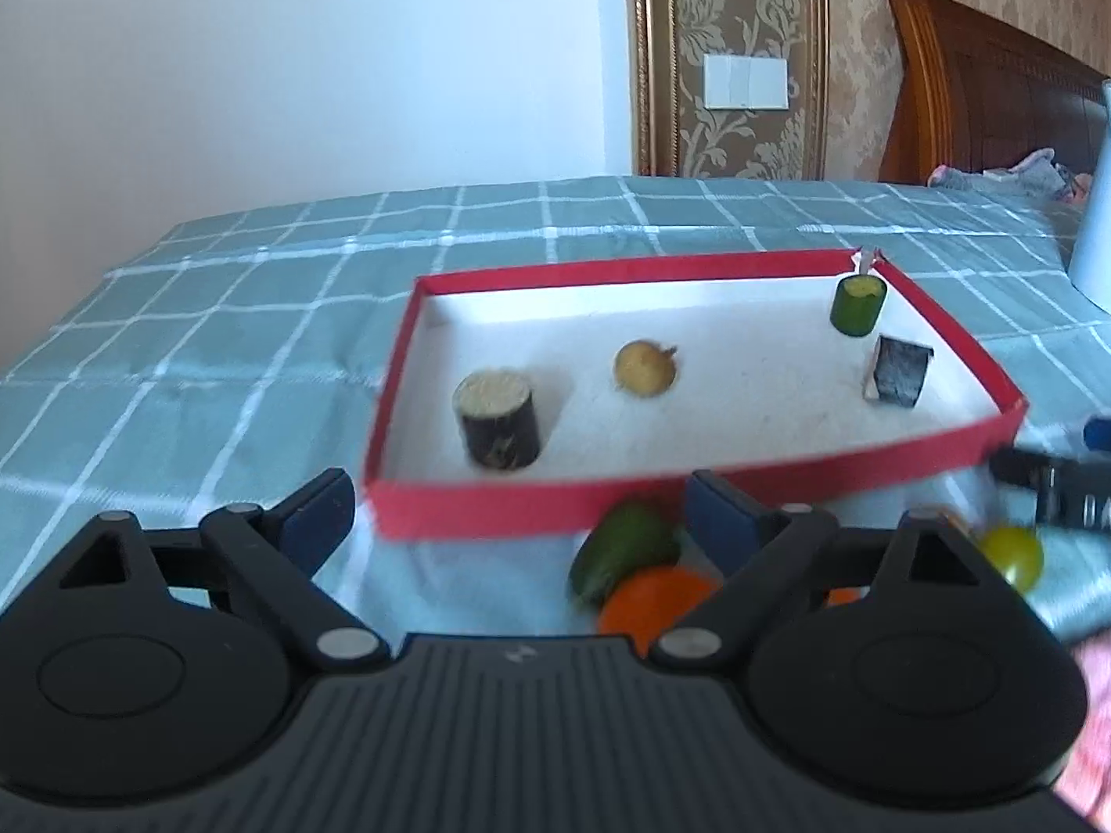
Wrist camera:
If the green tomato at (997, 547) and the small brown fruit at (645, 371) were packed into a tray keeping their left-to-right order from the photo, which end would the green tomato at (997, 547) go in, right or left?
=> right
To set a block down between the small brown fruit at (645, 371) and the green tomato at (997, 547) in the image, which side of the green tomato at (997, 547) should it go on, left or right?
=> left
